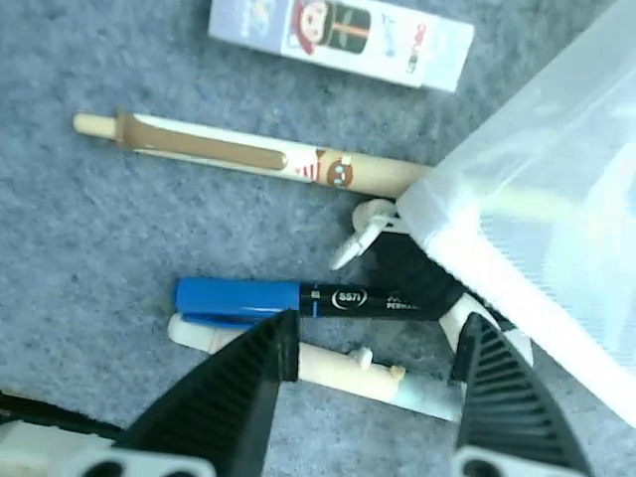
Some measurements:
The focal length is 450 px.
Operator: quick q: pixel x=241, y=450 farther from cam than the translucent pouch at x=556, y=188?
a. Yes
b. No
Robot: b. No
